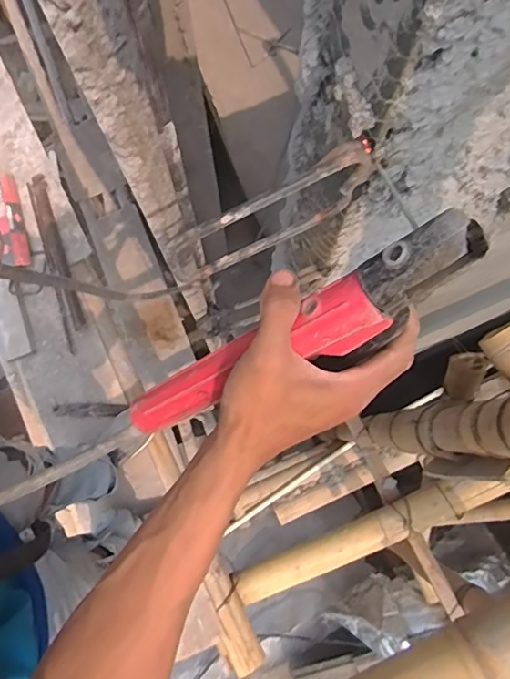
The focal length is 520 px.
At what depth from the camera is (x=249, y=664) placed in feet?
4.034

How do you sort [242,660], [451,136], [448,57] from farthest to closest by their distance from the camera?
[242,660], [451,136], [448,57]

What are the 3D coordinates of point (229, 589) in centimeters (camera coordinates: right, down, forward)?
(-6.3, 62.4, 129.0)

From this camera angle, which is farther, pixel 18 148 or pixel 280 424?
pixel 18 148

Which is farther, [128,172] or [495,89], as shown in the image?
[128,172]

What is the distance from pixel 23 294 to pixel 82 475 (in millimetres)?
618

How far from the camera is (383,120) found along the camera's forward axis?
0.300m

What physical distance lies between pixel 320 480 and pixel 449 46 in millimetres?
2326

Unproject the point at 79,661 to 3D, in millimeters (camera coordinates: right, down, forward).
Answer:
(-107, 196, 314)

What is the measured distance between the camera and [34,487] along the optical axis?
0.368 m

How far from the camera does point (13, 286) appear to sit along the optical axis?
4.641ft

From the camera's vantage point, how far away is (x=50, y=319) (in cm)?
143.2

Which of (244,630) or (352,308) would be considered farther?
(244,630)

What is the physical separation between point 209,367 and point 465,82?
0.228 metres

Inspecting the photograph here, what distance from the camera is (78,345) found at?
1.399 metres

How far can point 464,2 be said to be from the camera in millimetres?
224

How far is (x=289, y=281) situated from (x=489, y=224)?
291 millimetres

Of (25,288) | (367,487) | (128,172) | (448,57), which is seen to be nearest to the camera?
(448,57)

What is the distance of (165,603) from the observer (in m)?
0.317

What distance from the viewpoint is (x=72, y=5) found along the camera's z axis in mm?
518

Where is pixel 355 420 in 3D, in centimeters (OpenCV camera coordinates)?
(29.1, 23.3, 149.4)

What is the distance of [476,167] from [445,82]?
14.3 cm

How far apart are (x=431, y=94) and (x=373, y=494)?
2.382 m
